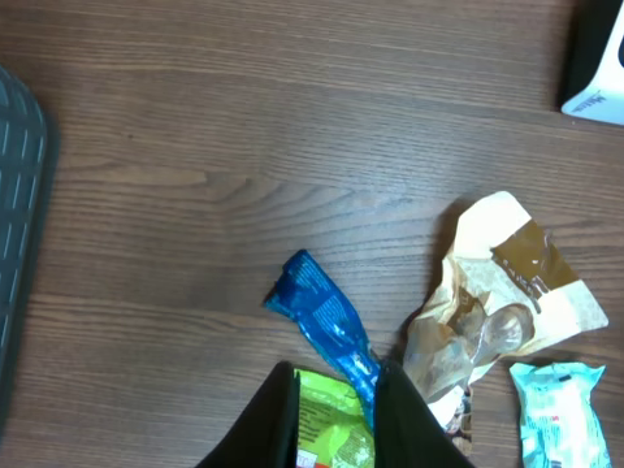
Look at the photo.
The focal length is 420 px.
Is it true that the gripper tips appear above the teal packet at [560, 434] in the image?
Yes.
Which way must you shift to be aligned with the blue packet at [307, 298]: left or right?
Left, as far as I can tell.
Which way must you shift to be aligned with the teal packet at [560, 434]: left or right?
Right, as far as I can tell.
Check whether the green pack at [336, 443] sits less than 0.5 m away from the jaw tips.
yes
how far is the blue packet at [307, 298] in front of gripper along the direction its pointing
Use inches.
Estimated 9.0 in.
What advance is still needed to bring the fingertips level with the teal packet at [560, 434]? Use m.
0.191 m in the pointing direction.
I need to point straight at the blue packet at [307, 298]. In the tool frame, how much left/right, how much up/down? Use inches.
It's 0.8 in left and 5.2 in down in the gripper's frame.
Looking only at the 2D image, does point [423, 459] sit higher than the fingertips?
No.
